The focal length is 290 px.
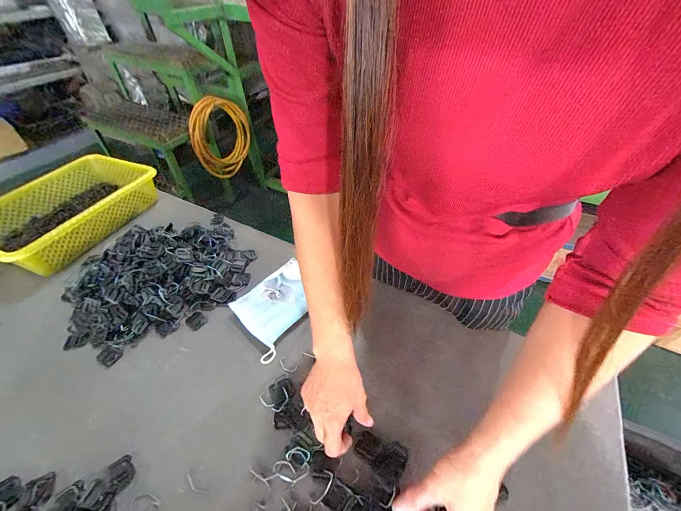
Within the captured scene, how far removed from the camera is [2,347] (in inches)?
20.02

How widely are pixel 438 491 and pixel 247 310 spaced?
37.2cm

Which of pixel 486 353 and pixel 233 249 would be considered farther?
pixel 233 249

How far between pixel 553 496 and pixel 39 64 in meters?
3.02

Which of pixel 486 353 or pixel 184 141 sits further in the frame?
pixel 184 141

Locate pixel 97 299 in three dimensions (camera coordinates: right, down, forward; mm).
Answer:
(-443, 80, 527)

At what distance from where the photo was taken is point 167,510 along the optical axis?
0.35 metres

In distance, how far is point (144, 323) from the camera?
1.687 feet

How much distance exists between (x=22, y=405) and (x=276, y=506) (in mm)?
418

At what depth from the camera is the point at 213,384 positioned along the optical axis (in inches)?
18.26

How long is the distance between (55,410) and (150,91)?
7.526 feet

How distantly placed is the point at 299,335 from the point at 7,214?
0.76 m

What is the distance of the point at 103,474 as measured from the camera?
14.77 inches

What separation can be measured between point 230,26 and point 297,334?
162.8 cm

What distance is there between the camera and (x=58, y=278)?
0.60 m

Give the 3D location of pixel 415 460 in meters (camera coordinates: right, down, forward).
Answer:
(0.099, 0.271, 0.381)

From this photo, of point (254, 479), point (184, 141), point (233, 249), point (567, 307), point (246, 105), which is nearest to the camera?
point (567, 307)

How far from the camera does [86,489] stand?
1.189 ft

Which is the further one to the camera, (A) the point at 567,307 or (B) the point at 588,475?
(B) the point at 588,475

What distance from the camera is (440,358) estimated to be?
48.5cm

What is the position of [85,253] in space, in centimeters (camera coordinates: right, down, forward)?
(-57.7, -0.5, 65.2)

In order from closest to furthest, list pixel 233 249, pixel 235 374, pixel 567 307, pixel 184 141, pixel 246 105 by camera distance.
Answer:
pixel 567 307, pixel 235 374, pixel 233 249, pixel 184 141, pixel 246 105

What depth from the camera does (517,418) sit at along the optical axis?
0.27 metres
